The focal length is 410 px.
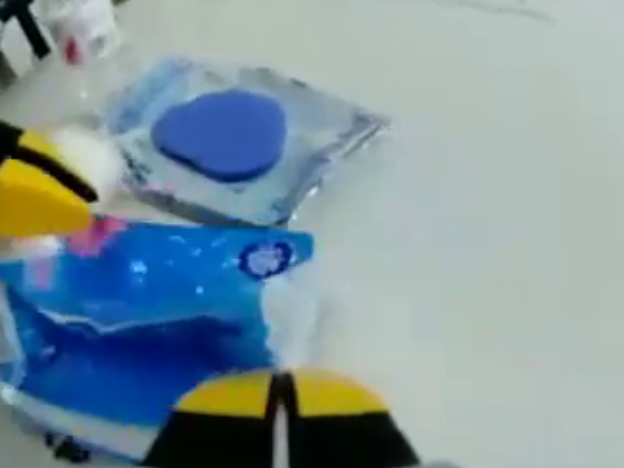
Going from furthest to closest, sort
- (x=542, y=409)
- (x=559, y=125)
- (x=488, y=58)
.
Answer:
(x=488, y=58) → (x=559, y=125) → (x=542, y=409)

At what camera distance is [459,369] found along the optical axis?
0.150m

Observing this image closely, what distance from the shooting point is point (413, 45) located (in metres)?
0.315

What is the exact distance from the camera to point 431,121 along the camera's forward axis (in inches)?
9.69

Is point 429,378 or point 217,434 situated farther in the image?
point 429,378

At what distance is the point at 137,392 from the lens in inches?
5.13

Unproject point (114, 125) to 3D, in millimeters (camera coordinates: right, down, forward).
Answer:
(-160, -86, 289)

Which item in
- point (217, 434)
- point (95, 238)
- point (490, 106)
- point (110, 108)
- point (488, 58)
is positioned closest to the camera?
point (217, 434)

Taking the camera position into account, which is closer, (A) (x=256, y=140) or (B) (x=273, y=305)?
(B) (x=273, y=305)

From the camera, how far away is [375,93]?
27.6 cm

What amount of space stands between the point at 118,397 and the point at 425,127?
22.6 centimetres

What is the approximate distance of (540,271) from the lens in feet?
0.554

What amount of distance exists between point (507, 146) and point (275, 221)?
148 mm

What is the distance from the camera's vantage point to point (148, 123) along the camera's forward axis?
288 millimetres

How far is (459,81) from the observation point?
271 millimetres

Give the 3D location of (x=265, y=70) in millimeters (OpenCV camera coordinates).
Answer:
(-34, -125, 288)

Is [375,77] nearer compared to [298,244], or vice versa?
[298,244]

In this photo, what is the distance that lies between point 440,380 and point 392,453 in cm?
7.9

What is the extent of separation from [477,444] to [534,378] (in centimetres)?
3.6

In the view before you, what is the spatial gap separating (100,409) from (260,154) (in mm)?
167

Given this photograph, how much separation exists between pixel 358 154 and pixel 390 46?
14.4 centimetres

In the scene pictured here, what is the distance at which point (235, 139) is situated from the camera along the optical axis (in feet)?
0.818

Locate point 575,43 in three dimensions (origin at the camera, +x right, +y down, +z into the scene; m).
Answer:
(0.254, -0.170, 0.288)
